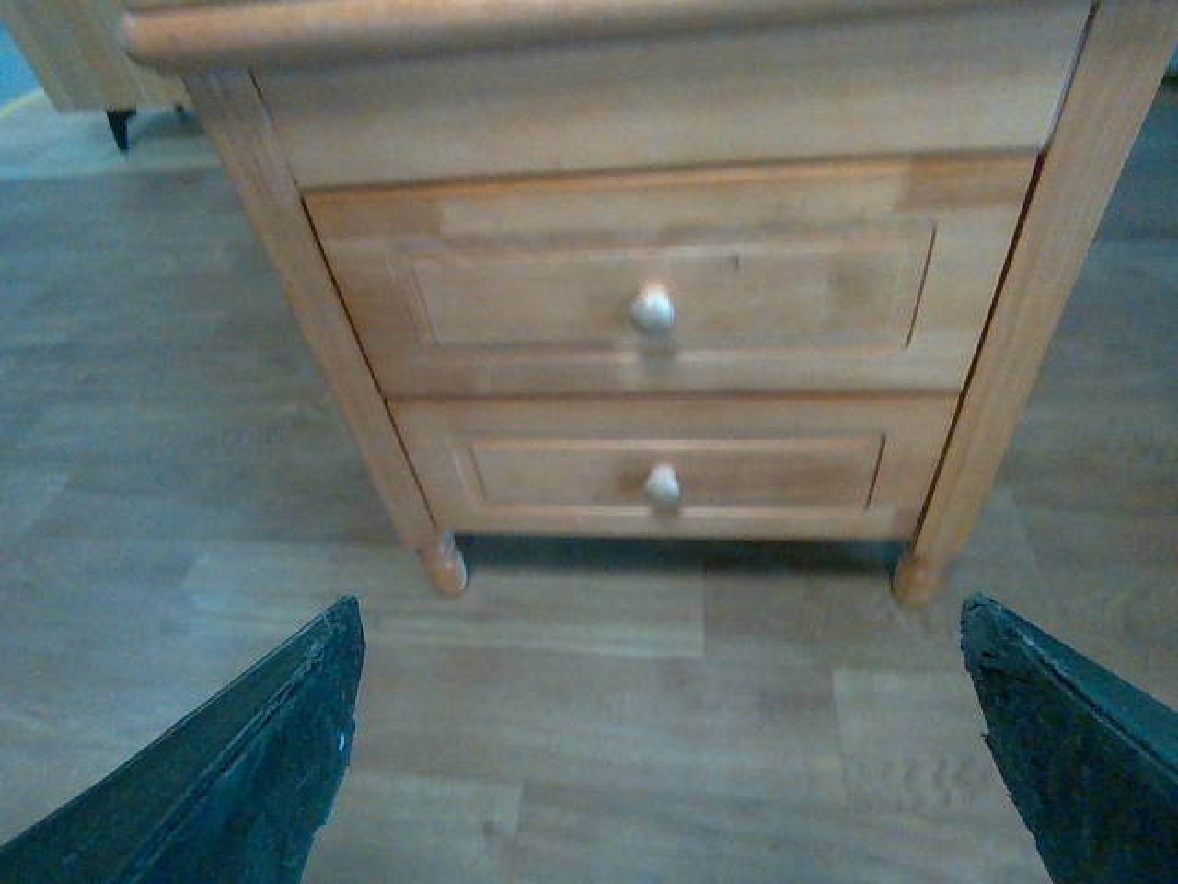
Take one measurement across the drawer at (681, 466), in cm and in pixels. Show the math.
Actual size: about 37.0 cm
Opposite edges: (415, 466), (934, 466)
Size in the image = 934 - 415 = 519 px
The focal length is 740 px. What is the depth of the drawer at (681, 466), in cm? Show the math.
Distance from the camera = focal length * actual size / size in the image = 740 * 37.0 / 519 = 52.8 cm
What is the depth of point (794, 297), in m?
0.406
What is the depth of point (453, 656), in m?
0.644
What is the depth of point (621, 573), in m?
0.690
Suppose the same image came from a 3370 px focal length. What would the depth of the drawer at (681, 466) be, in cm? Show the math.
Distance from the camera = focal length * actual size / size in the image = 3370 * 37.0 / 519 = 240.3 cm
